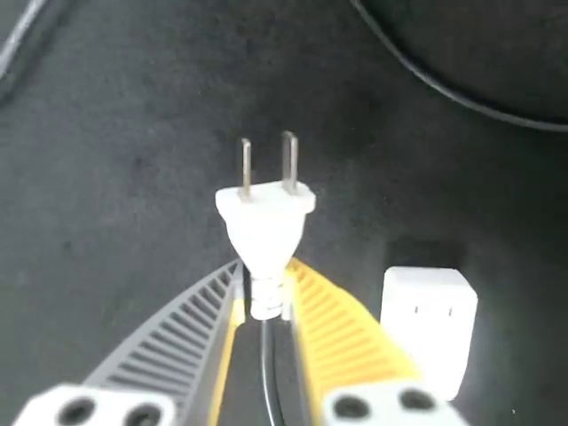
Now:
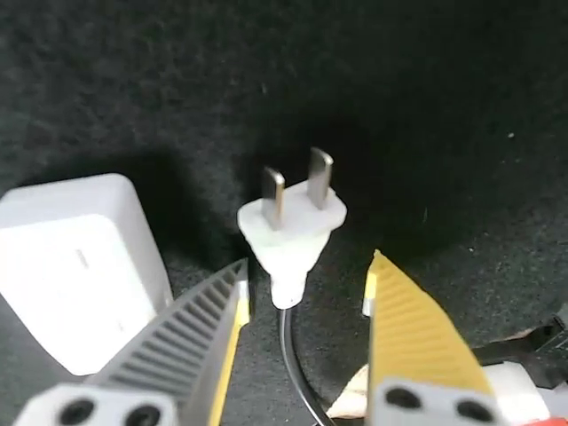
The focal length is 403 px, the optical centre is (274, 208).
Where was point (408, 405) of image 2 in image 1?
on the gripper
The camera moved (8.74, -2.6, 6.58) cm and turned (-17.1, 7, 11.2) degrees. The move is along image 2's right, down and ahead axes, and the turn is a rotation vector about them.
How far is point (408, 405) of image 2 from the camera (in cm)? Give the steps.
Match in image 1: it moves with the camera, so can't triangulate
Estimated depth ≈ 7.6 cm
